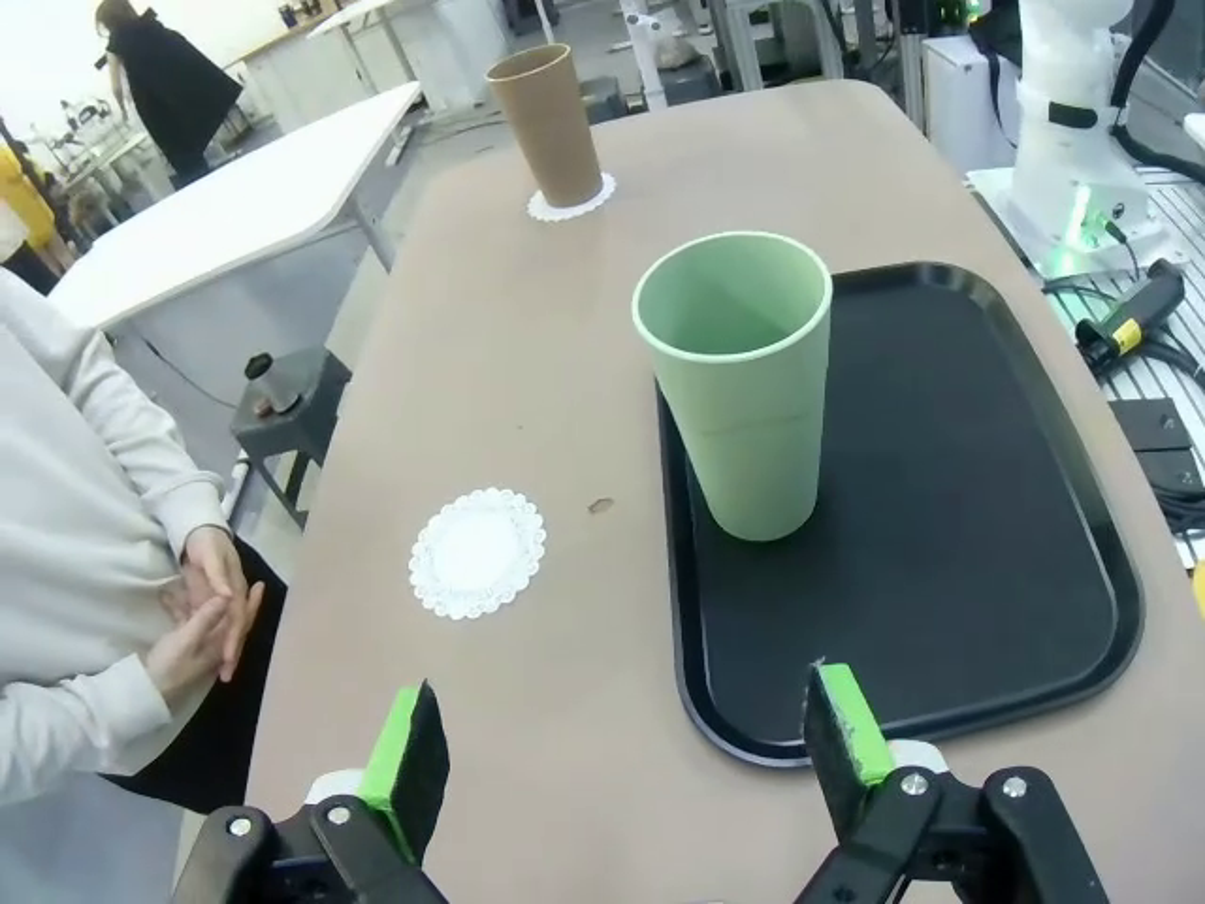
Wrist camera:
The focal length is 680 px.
So how far away from us is the bare coaster at [477, 554] in this picture, in millimetres? No need to be exact. Digits only. -> 438
How much jaw opening does the bare coaster at [477, 554] require, in millimetres? No need to be exact. Digits only. -> 98
